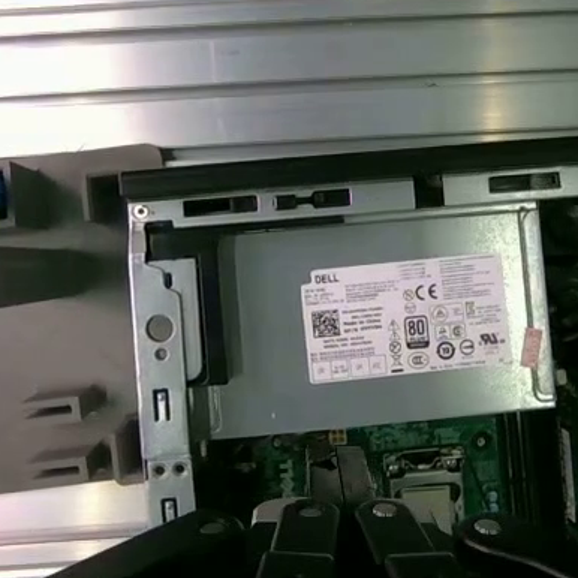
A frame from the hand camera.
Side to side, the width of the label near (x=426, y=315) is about 4.2 cm.
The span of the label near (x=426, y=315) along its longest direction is 7.6 cm.
